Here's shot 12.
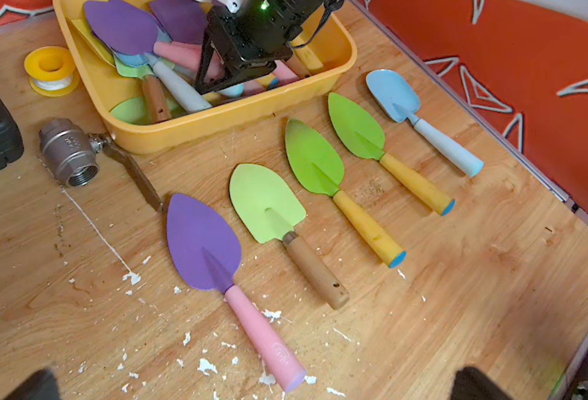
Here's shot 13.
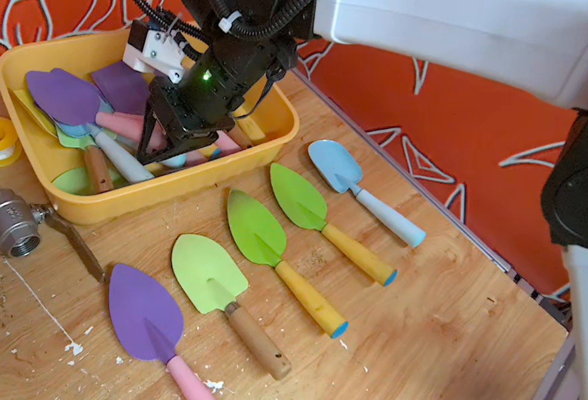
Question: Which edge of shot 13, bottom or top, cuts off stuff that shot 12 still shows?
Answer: Bottom.

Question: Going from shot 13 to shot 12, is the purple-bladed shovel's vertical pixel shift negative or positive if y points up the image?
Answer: Positive.

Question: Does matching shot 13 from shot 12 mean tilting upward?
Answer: Yes.

